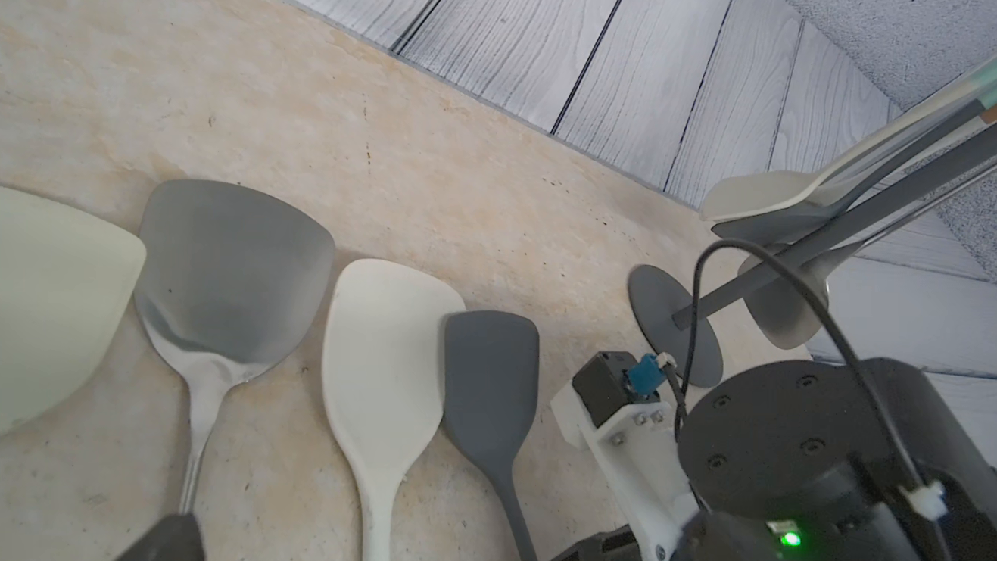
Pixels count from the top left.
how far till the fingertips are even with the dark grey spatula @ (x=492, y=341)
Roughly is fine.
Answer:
21cm forward.
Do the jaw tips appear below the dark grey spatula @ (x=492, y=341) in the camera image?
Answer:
Yes.
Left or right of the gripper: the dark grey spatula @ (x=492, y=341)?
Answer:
For the dark grey spatula @ (x=492, y=341), it's right.
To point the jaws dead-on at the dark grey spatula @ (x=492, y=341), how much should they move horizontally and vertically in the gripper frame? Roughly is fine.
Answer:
The gripper should go 4cm right and 12cm down.
